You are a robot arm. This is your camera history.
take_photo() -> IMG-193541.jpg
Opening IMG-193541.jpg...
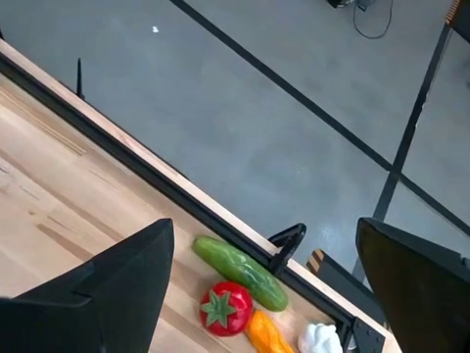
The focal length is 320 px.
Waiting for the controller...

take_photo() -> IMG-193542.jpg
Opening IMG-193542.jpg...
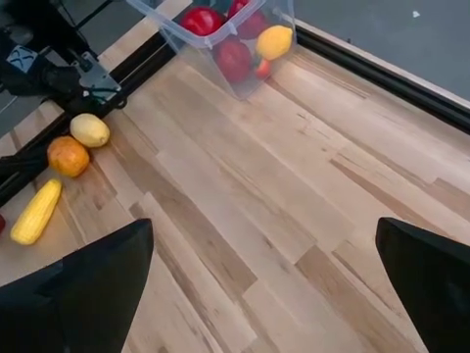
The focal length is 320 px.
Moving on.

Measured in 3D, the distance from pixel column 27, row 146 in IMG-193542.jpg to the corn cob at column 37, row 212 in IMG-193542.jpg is 18.3 cm.
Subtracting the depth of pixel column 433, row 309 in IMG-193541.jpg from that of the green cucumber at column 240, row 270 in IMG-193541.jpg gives 37.6 cm.
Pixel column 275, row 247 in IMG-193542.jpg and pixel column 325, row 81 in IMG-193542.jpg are 27.7 cm apart.
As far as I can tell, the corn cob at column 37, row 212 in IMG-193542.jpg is 54.0 cm from the camera.
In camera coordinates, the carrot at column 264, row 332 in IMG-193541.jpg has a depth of 43.1 cm.
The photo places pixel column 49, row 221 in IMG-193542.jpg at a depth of 56.3 cm.
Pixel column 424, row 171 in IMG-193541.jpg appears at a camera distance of 204.3 cm.
